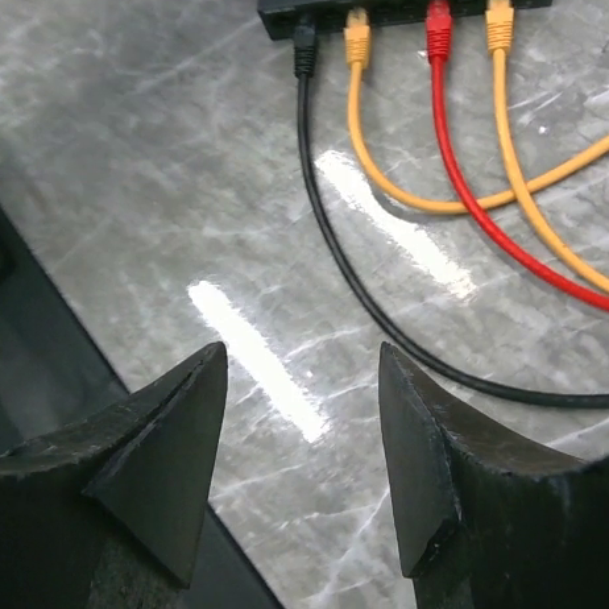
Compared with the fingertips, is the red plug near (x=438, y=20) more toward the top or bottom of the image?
top
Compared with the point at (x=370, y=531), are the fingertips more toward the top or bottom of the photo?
top
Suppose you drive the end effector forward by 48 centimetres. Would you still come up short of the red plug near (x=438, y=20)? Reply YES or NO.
NO
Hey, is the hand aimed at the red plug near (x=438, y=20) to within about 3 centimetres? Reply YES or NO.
NO
